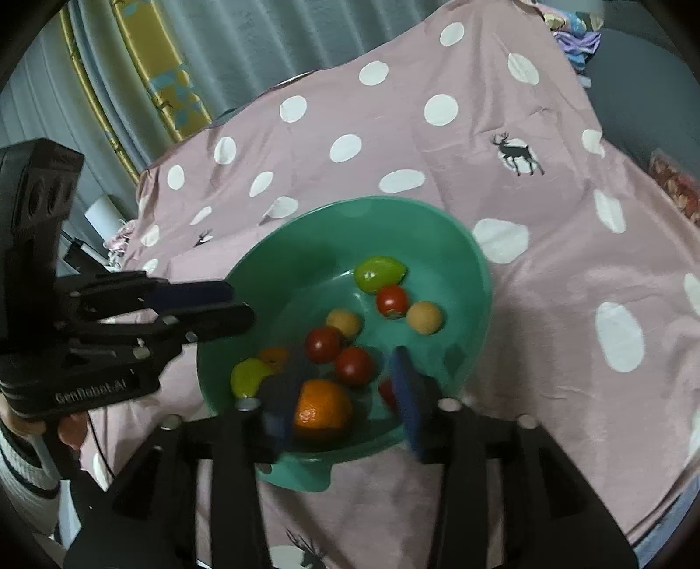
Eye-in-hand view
* **depth offset pixel [522, 310] relative to pixel [331, 458]:** 4 in
* **depth offset pixel [172, 216] relative to the green bowl near [473, 280]:** 19 in
* **depth offset pixel [395, 131] relative to pixel [460, 446]:** 15 in
* **depth offset pixel [309, 225] relative to pixel [505, 322]:** 2 in
